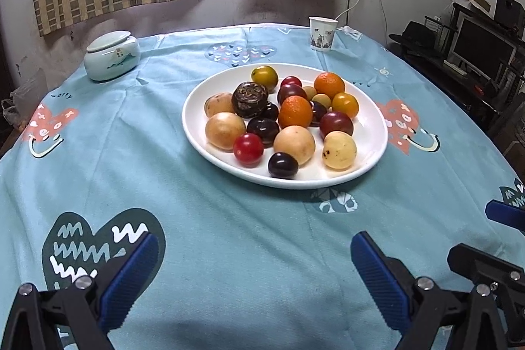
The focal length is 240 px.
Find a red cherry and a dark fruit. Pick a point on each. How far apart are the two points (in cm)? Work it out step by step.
Red cherry: at (248, 148), depth: about 23.3 cm
Dark fruit: at (283, 166), depth: about 21.5 cm
Offset across the image: about 3.6 cm
Depth offset = 23.3 - 21.5 = 1.8 cm
Distance = sqrt(offset across the image^2 + depth offset^2) = sqrt(3.6^2 + 1.8^2) = 4.0 cm
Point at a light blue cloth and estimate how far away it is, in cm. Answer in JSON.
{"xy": [259, 320], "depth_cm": 14.7}
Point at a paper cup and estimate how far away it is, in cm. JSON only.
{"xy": [321, 28], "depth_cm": 48.6}
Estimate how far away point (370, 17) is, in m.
1.041
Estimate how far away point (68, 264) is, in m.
0.161
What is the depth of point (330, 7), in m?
1.002
